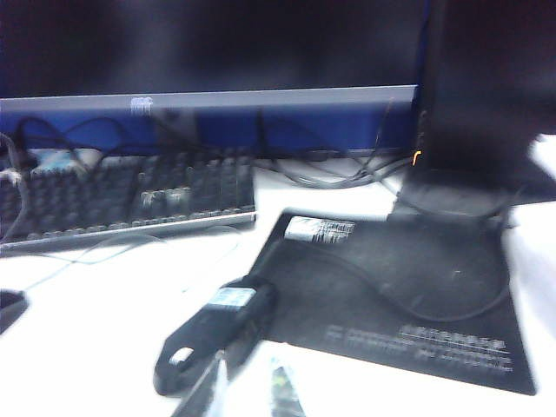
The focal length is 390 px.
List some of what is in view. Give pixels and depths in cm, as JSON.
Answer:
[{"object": "monitor", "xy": [209, 100], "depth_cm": 46.9}, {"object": "keyboard", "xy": [122, 195], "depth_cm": 48.3}]

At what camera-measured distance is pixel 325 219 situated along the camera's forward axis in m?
0.486

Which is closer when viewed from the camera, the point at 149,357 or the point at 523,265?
the point at 149,357

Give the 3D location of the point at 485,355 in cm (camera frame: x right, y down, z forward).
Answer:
(15.8, 11.6, 31.0)

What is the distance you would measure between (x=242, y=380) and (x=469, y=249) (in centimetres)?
27.1

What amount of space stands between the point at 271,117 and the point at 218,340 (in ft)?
1.342

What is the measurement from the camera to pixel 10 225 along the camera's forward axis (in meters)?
0.452

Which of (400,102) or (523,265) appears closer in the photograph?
(523,265)

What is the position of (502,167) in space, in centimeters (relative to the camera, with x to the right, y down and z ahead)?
(26.8, -4.9, 48.4)

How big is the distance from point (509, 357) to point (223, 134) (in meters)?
0.475

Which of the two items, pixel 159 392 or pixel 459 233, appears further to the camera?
pixel 459 233

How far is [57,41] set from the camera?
0.441 m

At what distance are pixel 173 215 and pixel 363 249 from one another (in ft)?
0.716

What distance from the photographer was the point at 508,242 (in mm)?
427

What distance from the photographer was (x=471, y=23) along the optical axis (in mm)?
398

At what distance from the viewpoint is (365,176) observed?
574 mm

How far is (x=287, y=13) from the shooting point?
423 millimetres

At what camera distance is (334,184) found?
0.557 metres
